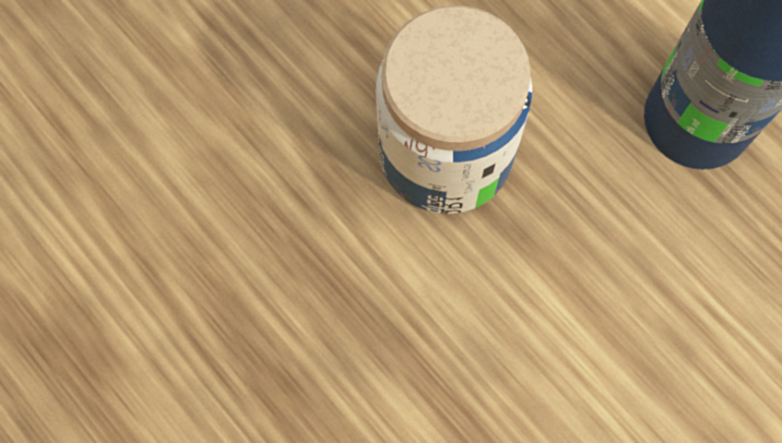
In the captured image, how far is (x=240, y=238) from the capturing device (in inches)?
21.91

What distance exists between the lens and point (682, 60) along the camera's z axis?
496 millimetres

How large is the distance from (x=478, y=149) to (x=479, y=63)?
1.51 inches

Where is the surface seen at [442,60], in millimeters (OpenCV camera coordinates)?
(23, -72, 470)

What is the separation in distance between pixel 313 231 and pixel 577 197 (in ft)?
0.467

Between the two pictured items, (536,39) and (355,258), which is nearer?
(355,258)

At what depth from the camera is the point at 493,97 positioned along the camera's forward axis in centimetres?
46.4

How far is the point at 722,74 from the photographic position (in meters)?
0.467

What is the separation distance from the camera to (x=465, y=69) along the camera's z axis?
0.468 metres

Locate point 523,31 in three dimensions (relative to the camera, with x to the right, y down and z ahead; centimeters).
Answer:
(7.4, -10.7, 59.0)

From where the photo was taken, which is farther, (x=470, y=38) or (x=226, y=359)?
(x=226, y=359)

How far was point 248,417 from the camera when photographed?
530mm

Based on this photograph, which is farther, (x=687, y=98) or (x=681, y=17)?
(x=681, y=17)

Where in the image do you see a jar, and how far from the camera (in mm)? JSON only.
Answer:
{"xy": [452, 107], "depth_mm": 463}

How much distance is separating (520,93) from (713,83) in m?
0.091

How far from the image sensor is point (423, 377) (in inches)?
21.05

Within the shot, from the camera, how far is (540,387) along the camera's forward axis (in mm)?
533

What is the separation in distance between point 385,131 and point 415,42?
0.147 feet
